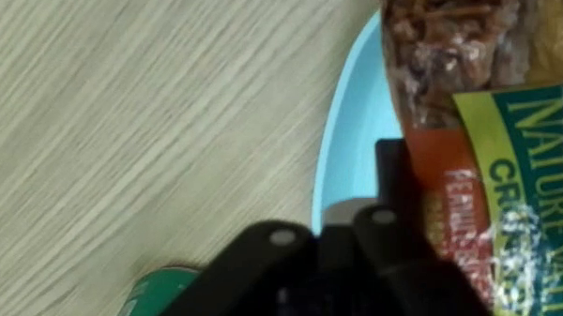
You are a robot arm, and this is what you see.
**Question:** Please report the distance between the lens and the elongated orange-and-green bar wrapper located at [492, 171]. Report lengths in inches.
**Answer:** 5.5

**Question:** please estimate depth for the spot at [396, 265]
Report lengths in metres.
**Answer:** 0.105

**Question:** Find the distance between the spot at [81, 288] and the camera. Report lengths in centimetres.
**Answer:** 38.8

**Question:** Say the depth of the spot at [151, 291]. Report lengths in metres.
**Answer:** 0.350

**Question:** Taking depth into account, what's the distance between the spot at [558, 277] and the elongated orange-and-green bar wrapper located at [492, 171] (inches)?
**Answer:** 1.0

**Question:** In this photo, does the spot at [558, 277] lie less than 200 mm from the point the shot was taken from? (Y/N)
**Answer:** Y

